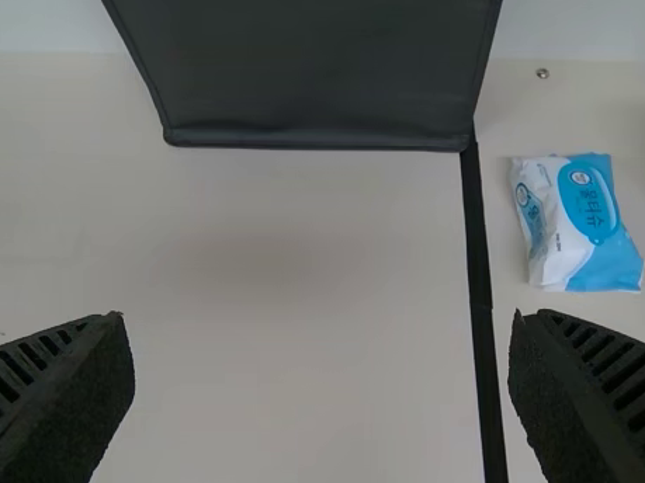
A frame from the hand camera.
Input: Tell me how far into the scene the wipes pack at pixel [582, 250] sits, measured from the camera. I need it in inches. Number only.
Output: 17.2
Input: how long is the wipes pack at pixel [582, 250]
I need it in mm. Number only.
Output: 117
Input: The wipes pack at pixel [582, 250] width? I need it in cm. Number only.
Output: 7.8
